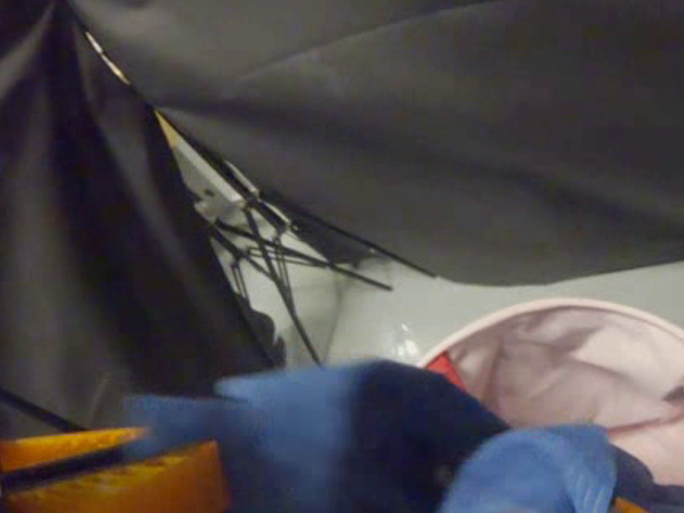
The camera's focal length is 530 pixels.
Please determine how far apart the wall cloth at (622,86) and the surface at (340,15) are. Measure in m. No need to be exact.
About 0.33 m apart.
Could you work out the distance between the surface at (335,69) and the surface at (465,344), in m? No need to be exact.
Somewhere around 0.40 m.
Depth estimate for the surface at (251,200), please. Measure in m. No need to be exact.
Estimated at 0.92 m.
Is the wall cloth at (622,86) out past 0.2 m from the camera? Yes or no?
yes
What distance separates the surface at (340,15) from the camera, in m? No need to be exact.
Its depth is about 0.54 m.
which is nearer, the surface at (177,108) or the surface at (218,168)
The surface at (177,108) sits closer.
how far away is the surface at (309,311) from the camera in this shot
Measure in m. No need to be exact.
The depth is 1.15 m.
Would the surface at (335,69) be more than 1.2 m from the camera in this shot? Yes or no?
no
